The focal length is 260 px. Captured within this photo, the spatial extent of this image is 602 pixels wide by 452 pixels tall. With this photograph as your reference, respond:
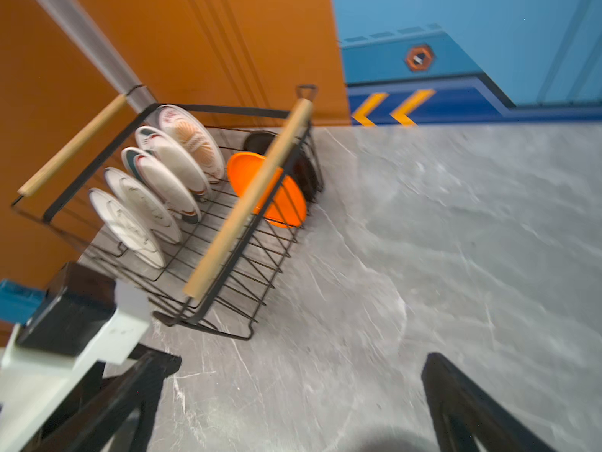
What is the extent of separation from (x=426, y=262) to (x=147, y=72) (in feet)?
2.621

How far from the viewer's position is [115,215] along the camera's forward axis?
48.4 cm

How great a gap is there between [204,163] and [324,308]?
0.396 metres

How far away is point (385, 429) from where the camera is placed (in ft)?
0.988

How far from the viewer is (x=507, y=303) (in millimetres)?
325

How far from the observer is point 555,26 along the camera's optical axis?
0.353 meters

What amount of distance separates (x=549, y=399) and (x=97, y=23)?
1.022 meters

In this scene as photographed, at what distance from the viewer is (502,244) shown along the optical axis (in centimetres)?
35.8

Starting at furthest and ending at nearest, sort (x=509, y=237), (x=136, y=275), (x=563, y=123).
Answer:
(x=136, y=275) → (x=563, y=123) → (x=509, y=237)

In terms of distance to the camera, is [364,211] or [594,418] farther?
[364,211]

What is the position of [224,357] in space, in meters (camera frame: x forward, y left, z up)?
(0.397, 0.117, -0.187)

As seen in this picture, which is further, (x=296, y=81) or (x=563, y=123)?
(x=296, y=81)

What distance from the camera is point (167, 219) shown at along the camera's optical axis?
484mm

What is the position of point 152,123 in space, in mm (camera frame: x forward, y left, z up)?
(629, 369, 239)

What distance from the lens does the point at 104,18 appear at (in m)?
0.581

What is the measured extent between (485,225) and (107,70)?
921mm

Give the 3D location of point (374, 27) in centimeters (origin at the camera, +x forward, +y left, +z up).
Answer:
(42.2, -12.1, 30.8)

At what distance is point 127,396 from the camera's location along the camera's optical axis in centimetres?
7.3

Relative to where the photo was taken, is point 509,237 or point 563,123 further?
point 563,123

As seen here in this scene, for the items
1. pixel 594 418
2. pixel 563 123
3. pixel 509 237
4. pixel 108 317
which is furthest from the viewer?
pixel 563 123

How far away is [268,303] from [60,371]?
0.308 m

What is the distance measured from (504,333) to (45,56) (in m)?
0.989

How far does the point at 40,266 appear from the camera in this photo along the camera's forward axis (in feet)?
2.034
